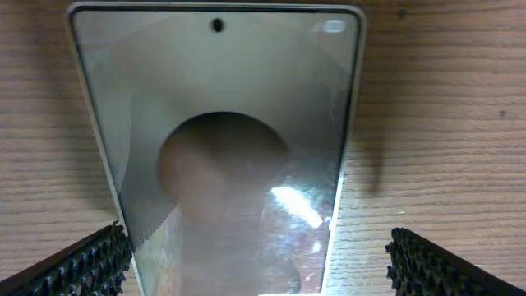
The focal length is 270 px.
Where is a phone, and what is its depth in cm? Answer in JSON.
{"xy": [219, 80], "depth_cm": 7.6}
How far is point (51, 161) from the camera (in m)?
0.091
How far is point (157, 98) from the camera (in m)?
0.077
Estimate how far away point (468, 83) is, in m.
0.088
